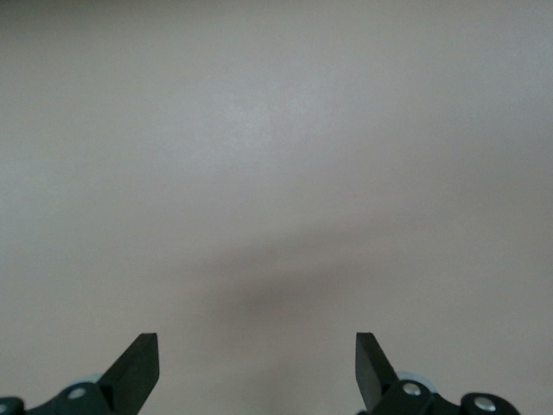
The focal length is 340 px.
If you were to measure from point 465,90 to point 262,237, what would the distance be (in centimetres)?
41.7

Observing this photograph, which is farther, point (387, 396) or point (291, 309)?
point (291, 309)

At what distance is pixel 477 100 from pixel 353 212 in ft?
0.904

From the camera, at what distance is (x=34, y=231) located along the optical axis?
1.849ft

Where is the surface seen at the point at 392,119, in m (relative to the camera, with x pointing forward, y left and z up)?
(0.553, -0.188, 0.152)

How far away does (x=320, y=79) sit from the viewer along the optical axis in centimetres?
54.3

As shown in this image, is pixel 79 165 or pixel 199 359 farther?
pixel 199 359

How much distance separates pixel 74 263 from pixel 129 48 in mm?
369

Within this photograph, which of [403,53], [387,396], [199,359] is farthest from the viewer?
[199,359]

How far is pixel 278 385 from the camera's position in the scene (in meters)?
0.609

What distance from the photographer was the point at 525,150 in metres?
0.565

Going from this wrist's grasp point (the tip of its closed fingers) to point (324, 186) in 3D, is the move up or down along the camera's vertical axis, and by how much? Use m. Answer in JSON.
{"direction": "up", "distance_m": 0.104}

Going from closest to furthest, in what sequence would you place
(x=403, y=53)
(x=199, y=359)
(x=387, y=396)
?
(x=387, y=396)
(x=403, y=53)
(x=199, y=359)

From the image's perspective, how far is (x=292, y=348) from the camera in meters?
0.600

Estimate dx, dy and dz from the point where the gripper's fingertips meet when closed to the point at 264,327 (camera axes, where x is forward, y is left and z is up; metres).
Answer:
(0.430, 0.015, -0.144)

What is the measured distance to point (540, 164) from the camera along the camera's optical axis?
1.865 ft

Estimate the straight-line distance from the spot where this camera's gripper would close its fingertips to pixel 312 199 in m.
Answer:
0.417

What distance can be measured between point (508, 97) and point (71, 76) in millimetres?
717

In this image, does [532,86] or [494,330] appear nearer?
[532,86]

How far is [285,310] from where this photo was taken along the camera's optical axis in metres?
0.591

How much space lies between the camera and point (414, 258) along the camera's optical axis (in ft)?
1.916

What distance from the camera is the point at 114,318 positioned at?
23.06 inches

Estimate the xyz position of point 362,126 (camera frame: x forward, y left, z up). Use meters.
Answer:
(0.554, -0.138, 0.140)

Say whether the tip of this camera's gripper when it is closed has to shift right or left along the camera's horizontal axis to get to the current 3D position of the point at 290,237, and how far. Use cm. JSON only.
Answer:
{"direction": "right", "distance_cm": 3.0}

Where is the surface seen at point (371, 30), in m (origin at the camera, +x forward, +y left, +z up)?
(0.535, -0.148, 0.291)

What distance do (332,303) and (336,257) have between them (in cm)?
8.5

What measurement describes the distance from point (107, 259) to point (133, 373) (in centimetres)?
50.9
